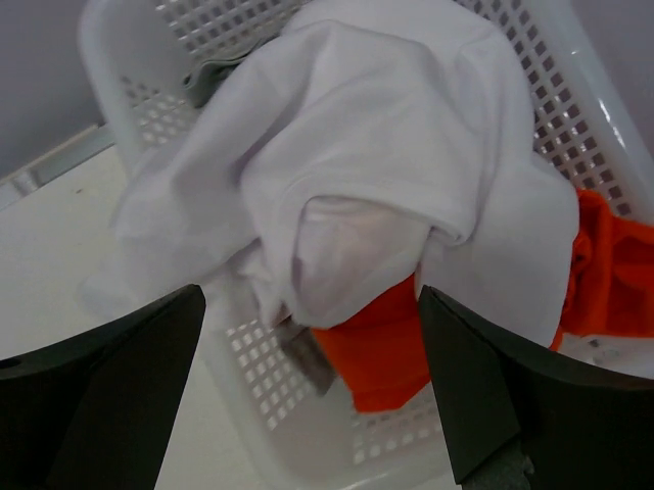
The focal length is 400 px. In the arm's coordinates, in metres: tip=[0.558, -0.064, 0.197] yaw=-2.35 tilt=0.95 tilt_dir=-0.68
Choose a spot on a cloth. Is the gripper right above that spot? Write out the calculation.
Cloth: at (375, 349)
Spot straight below the gripper: (335, 288)
Error right in the picture ≈ 0.022 m
Error up in the picture ≈ -0.035 m
Picture right, in the arm's axes = (cos(yaw), sin(yaw)) = (cos(-2.35), sin(-2.35)) = (-0.703, -0.711)
Picture up, in the arm's axes = (-sin(yaw), cos(yaw)) = (0.711, -0.703)
Move = error right * picture right + error up * picture up = 0.022 * (-0.703, -0.711) + (-0.035) * (0.711, -0.703) = (-0.040, 0.009) m
New position = tip + move = (0.558, -0.064) + (-0.040, 0.009) = (0.518, -0.055) m
Distance to move = sqrt((-0.040)^2 + 0.009^2) = 0.041 m
Lined up (within 0.02 m)? 0.041 >= 0.02, so no
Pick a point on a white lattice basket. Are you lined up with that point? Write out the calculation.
White lattice basket: at (308, 441)
Spot straight below the gripper: (335, 288)
Error right in the picture ≈ -0.020 m
Error up in the picture ≈ -0.099 m
Picture right, in the arm's axes = (cos(yaw), sin(yaw)) = (cos(-2.35), sin(-2.35)) = (-0.703, -0.711)
Picture up, in the arm's axes = (-sin(yaw), cos(yaw)) = (0.711, -0.703)
Move = error right * picture right + error up * picture up = -0.020 * (-0.703, -0.711) + (-0.099) * (0.711, -0.703) = (-0.056, 0.084) m
New position = tip + move = (0.558, -0.064) + (-0.056, 0.084) = (0.502, 0.020) m
Distance to move = sqrt((-0.056)^2 + 0.084^2) = 0.101 m
Lined up (within 0.02 m)? 0.101 >= 0.02, so no
